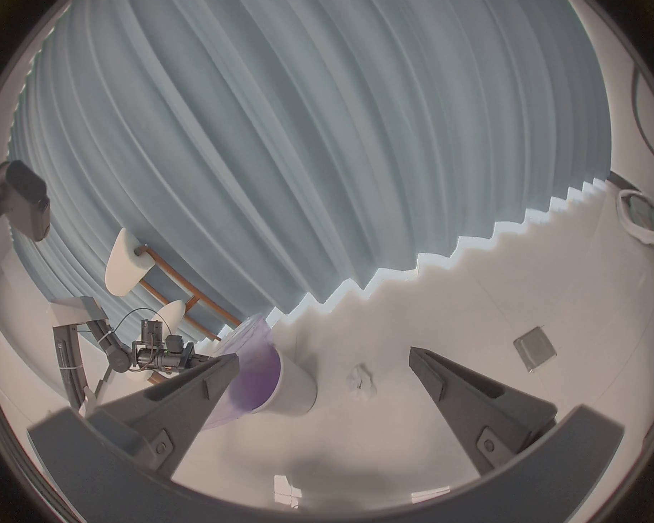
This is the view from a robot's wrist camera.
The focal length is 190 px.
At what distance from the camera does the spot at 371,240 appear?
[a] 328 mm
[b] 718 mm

b

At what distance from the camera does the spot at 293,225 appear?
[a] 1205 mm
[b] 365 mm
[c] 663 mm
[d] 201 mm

c

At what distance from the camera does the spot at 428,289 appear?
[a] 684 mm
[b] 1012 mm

a

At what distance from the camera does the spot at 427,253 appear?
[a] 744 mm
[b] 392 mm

a

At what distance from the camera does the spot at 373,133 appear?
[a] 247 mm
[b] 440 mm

b

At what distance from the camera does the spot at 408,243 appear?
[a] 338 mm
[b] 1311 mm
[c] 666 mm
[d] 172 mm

c

